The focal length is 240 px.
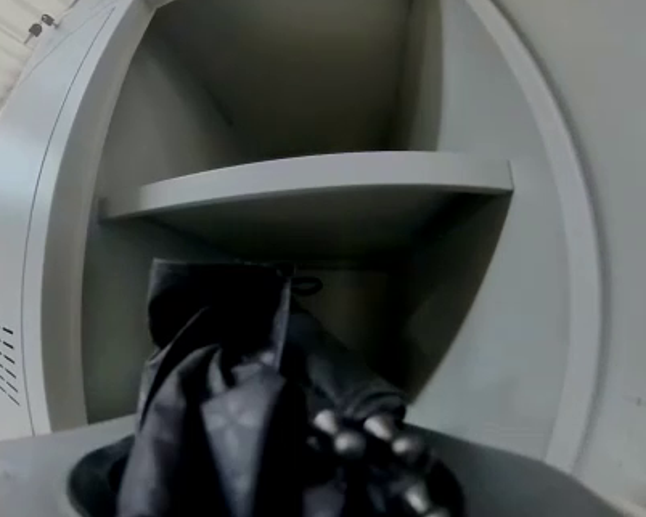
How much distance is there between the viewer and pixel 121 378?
0.13 metres

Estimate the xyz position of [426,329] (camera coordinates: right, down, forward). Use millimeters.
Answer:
(123, 80, 275)

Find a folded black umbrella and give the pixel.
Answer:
[232,471]

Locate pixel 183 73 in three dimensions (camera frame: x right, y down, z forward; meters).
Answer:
(-0.149, -0.228, 0.223)

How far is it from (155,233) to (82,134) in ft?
0.35

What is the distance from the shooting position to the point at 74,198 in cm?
10.2

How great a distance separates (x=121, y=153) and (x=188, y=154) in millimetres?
118

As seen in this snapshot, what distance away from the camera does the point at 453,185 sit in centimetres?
12.9

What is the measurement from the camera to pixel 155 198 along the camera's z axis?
0.454 feet

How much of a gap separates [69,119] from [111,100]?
37mm

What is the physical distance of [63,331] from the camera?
88mm

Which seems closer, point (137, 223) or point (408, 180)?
point (408, 180)

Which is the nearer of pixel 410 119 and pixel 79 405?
pixel 79 405

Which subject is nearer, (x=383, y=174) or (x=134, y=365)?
(x=383, y=174)

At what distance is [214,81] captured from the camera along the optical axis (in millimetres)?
275

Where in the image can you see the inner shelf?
(314,180)

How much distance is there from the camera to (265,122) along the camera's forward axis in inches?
15.70

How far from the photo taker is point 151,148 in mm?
187

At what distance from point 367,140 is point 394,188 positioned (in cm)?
40.6
